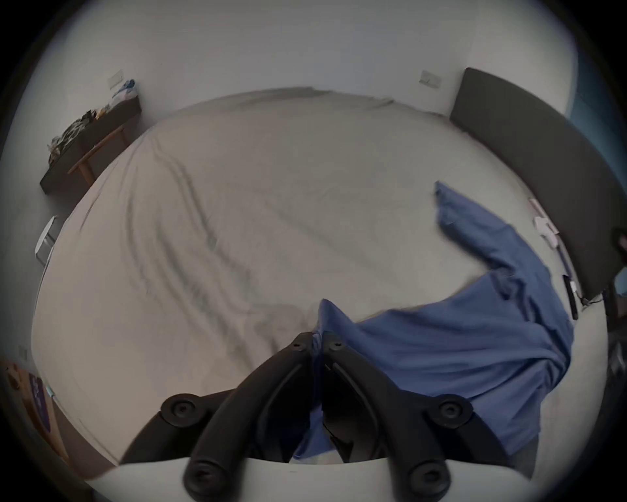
From where this photo was taken, how far away is the surface at (399,246)? around 21.2 cm
Estimate how far from the lens the surface at (208,386) is. around 11.4 cm
Which of these is closer to the viewer: the surface at (299,307) or the surface at (428,198)? the surface at (299,307)
